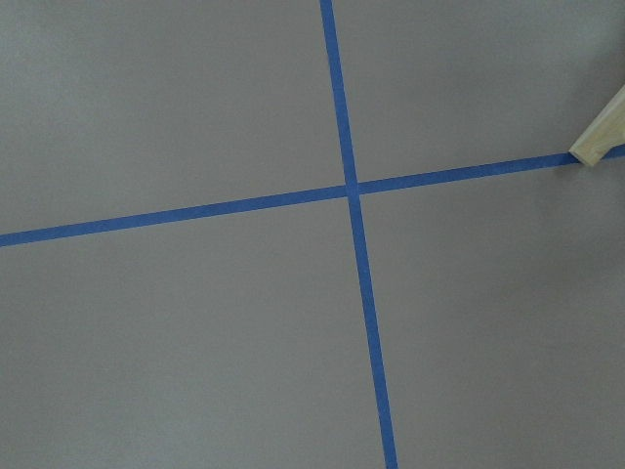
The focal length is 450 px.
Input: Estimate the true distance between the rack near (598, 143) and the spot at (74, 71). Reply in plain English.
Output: The distance is about 17.1 in.
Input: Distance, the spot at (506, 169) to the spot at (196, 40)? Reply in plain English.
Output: Best guess: 11.1 in.
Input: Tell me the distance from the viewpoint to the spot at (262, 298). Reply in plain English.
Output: I'd say 15.1 in.
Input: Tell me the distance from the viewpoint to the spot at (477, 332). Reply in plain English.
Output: Estimated at 15.0 in.
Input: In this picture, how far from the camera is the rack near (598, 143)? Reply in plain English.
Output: Looks like 14.0 in.
